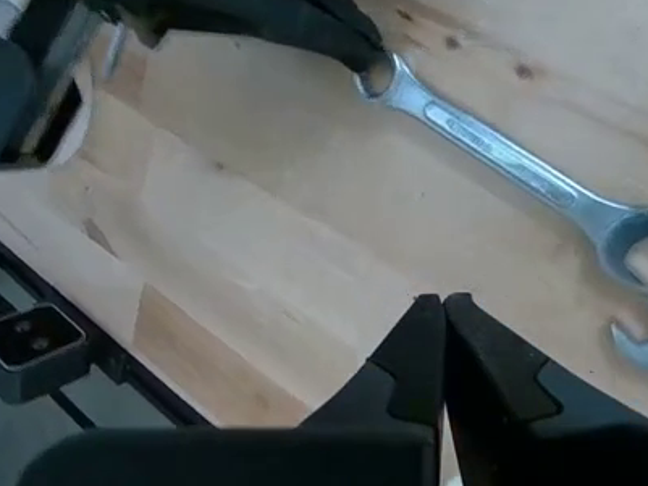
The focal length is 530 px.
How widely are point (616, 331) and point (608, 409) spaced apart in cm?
12.4

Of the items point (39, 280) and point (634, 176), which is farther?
point (39, 280)

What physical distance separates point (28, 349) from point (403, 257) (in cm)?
22.7

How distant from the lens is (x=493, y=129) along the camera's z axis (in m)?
0.17

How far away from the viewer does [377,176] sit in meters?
0.20

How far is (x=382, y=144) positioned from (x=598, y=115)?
79 mm

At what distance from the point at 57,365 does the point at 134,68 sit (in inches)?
6.75

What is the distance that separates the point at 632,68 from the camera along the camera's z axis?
0.475 ft

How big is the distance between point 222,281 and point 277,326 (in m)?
0.04

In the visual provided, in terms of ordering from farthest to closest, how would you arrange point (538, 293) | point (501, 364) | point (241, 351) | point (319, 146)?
1. point (241, 351)
2. point (319, 146)
3. point (538, 293)
4. point (501, 364)

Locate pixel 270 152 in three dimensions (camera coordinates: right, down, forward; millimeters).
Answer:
(-23, -40, 234)

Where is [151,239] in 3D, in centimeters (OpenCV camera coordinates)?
(-9.1, -0.2, 29.5)

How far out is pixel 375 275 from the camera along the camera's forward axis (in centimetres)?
21.5

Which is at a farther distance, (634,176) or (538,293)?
(538,293)

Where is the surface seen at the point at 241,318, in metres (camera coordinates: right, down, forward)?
(-0.040, 0.037, 0.267)

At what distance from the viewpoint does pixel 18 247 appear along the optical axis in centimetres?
37.9

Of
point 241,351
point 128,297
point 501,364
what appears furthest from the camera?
point 128,297

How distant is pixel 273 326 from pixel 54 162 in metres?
0.18

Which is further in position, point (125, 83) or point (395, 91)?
point (125, 83)

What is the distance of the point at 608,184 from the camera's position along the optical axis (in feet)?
0.51

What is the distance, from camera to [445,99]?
18.1 centimetres

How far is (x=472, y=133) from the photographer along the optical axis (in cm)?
17.8

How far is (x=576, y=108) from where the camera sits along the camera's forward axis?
157 mm
